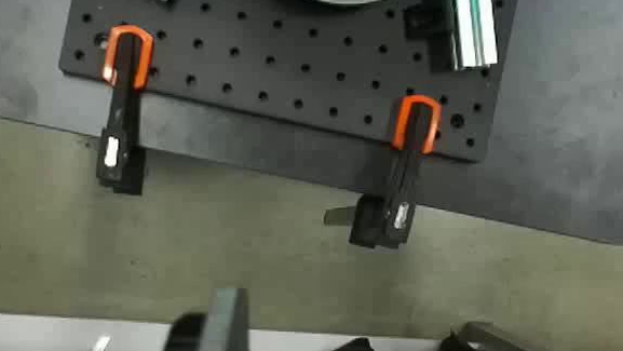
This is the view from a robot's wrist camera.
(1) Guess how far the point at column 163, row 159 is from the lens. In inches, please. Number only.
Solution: 63.8
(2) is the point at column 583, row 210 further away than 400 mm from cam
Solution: Yes
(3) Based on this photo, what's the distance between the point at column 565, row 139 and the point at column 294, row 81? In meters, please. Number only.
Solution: 0.214
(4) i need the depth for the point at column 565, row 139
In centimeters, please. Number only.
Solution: 61.1
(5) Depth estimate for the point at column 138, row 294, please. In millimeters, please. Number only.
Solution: 1607
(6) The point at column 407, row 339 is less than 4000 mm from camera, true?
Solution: Yes
